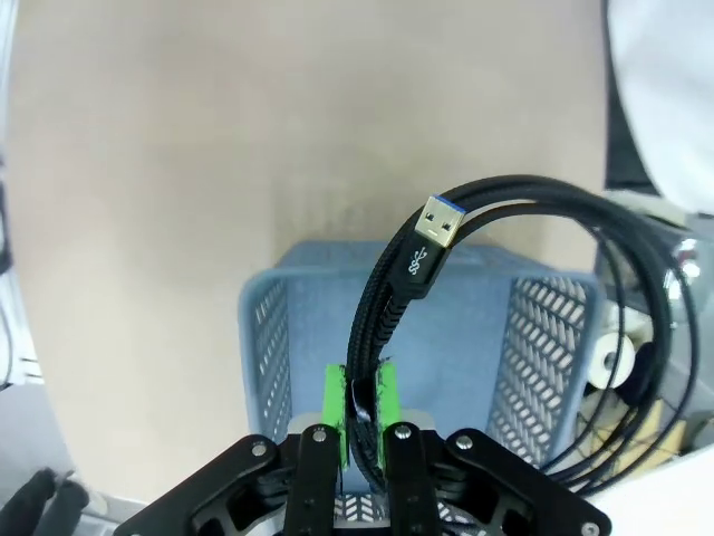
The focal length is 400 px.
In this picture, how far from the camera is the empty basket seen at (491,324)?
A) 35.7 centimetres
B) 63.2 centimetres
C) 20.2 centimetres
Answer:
A)
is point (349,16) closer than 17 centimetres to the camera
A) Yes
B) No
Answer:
B)
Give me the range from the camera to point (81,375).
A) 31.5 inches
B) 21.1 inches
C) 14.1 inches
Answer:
C)
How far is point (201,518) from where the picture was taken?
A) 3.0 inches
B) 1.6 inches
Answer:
A)
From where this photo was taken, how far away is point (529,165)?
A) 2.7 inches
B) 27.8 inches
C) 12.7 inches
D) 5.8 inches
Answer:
C)
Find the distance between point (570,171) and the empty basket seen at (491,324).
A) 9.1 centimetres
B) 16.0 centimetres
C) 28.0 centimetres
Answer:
B)
